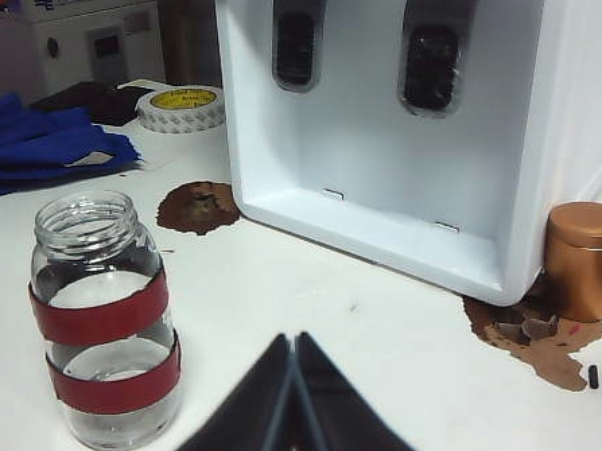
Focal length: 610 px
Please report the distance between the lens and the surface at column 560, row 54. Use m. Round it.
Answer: 0.33 m
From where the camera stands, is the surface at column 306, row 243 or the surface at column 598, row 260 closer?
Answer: The surface at column 598, row 260
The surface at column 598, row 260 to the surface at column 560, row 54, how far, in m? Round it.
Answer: 0.14 m
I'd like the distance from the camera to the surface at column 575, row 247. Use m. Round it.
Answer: 0.39 m
